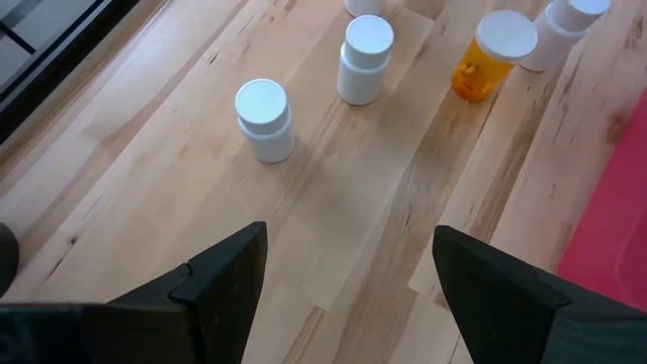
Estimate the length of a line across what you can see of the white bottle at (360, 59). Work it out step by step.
Physical size: about 3.7 cm
Edges: (340, 54), (386, 66)
Size in pixels = sqrt((386 - 340)^2 + (66 - 54)^2) = 48 px
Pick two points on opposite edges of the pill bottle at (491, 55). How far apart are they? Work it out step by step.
Physical size: about 4.0 cm
Edges: (474, 38), (509, 72)
Size in pixels = sqrt((509 - 474)^2 + (72 - 38)^2) = 49 px
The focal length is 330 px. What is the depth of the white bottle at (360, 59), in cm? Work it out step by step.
Depth = focal length * physical size / size in pixels = 330 * 3.7 / 48 = 25.4 cm
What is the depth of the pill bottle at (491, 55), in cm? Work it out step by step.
Depth = focal length * physical size / size in pixels = 330 * 4.0 / 49 = 26.9 cm
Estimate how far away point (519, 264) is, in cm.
7.8
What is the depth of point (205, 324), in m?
0.063
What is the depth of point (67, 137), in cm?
28.6
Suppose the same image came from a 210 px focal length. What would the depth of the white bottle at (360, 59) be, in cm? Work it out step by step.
Depth = focal length * physical size / size in pixels = 210 * 3.7 / 48 = 16.2 cm
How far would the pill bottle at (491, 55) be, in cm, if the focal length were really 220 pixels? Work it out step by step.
Depth = focal length * physical size / size in pixels = 220 * 4.0 / 49 = 18.0 cm
